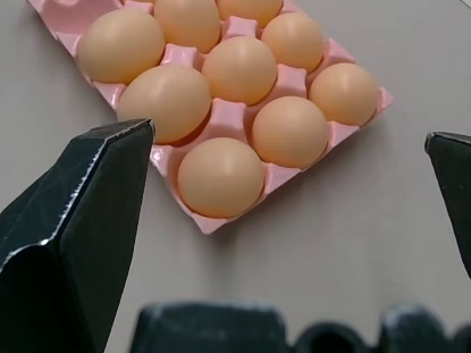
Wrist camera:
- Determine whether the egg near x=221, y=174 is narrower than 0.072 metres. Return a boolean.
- True
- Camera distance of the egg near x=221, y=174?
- 0.208 metres.
